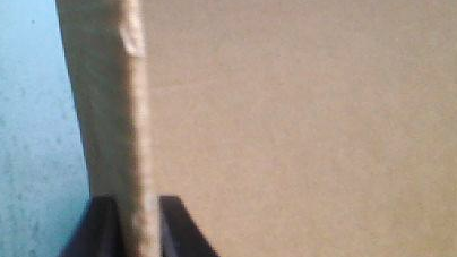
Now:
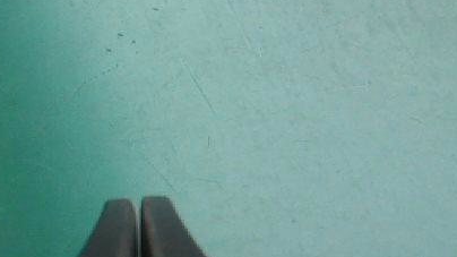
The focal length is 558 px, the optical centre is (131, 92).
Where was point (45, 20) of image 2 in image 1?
out of view
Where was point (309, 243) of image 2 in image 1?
out of view
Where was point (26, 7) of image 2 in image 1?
out of view
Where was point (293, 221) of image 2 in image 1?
out of view
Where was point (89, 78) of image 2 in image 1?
out of view
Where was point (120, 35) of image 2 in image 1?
out of view
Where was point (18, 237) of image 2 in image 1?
out of view
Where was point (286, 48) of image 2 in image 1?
out of view
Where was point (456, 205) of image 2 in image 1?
out of view
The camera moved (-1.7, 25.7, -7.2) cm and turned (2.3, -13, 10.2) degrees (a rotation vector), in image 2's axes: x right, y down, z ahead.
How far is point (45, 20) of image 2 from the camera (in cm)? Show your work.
Match in image 1: out of view, so can't triangulate
Depth by eye ≈ 36.4 cm
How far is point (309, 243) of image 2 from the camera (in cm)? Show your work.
Match in image 1: out of view, so can't triangulate
Depth by eye ≈ 28.3 cm
